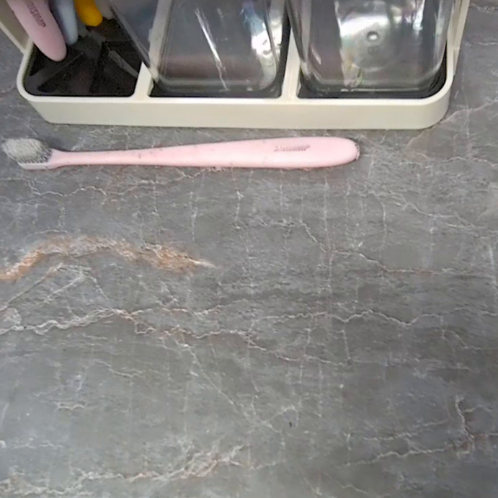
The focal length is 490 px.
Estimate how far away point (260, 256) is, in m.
0.236
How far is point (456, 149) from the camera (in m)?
0.241
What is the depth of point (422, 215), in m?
0.233
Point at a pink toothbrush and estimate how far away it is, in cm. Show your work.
Position in the image: (287, 153)
Edge pixels: (6, 154), (358, 152)
Size in pixels = sqrt((358 - 6)**2 + (154 - 152)**2) = 352 px
Real size ~ 18.2 cm
Depth = focal length * real size / size in pixels = 490 * 18.2 / 352 = 25.3 cm
